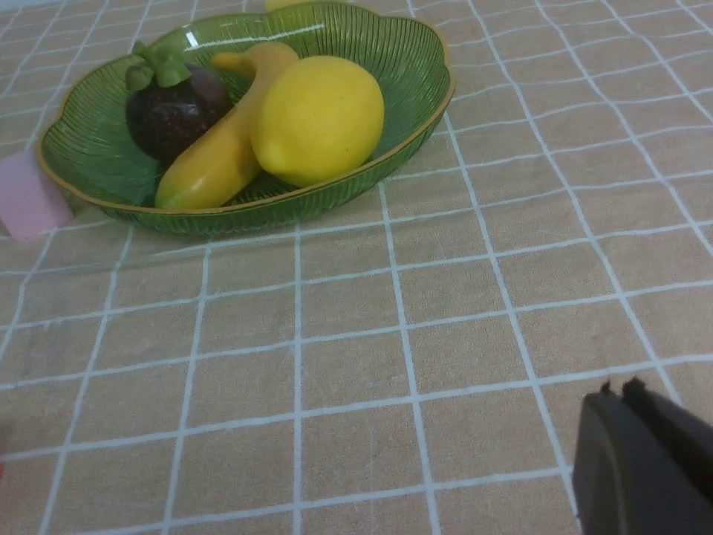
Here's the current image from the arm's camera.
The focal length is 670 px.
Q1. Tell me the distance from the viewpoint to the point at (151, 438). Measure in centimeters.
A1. approx. 27.6 cm

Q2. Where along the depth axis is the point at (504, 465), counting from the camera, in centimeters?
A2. approx. 24.4 cm

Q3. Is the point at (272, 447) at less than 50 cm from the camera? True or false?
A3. true

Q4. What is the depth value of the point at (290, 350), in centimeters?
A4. approx. 30.1 cm

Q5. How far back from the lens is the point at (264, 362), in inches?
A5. approx. 11.7 in

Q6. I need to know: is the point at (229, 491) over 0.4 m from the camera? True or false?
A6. false

